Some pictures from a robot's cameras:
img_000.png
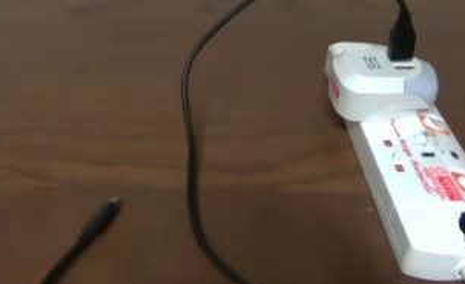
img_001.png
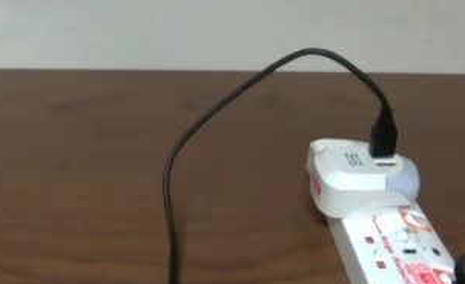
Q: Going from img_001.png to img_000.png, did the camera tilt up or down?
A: Down.
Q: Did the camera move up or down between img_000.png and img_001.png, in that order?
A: Up.
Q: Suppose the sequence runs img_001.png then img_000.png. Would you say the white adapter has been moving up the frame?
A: Yes.
